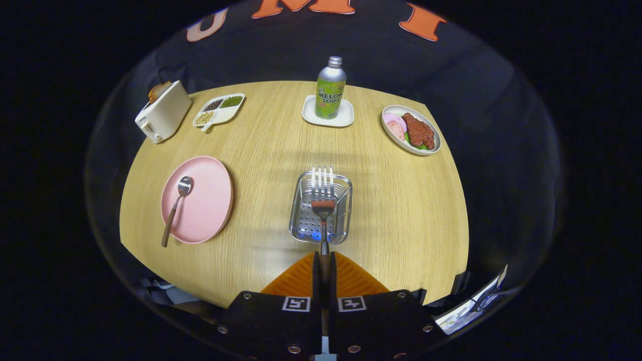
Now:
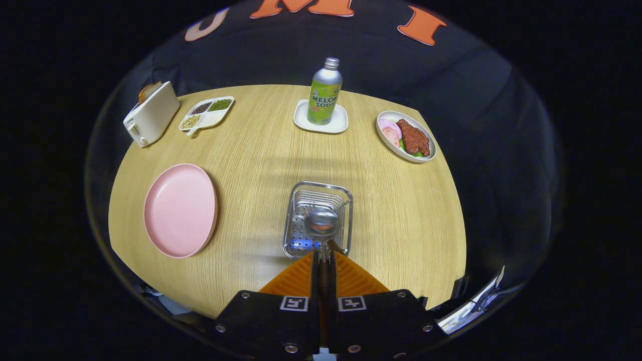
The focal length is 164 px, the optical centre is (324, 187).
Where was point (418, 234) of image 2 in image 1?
[420, 224]
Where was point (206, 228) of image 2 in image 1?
[222, 215]
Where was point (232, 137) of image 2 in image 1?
[244, 132]
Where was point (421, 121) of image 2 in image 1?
[427, 115]
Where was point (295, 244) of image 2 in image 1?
[301, 230]
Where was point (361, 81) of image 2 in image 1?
[366, 76]
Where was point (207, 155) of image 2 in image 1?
[222, 149]
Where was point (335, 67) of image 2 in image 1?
[338, 65]
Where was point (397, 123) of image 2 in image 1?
[402, 117]
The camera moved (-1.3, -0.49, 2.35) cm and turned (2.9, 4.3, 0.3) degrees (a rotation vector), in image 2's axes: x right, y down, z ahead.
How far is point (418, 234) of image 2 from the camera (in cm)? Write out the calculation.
In image 1: (420, 224)
Lens distortion: too large to triangulate
Depth ≈ 29.2 cm
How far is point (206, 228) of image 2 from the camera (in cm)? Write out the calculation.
In image 1: (222, 215)
Lens distortion: too large to triangulate
Depth ≈ 22.8 cm
